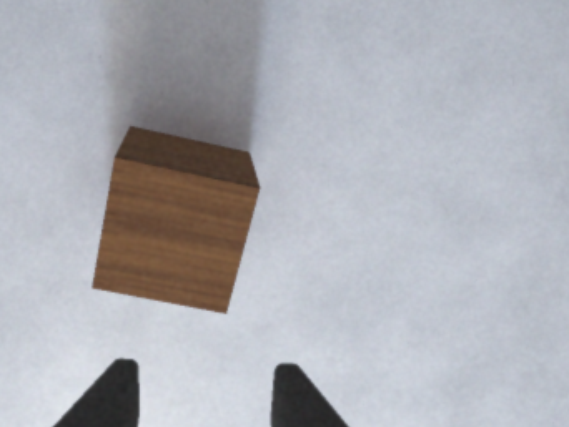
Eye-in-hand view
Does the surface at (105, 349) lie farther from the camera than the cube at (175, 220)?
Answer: Yes.
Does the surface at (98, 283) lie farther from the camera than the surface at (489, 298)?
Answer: No.
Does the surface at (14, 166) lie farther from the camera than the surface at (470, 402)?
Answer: No.
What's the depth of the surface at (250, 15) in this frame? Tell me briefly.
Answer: Looking through the camera, the surface at (250, 15) is about 29.6 centimetres away.
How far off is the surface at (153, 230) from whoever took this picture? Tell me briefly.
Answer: The distance from the camera to the surface at (153, 230) is 26.1 centimetres.
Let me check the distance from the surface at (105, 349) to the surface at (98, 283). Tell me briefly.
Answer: The surface at (98, 283) lies at a distance from the surface at (105, 349) of about 9.5 centimetres.
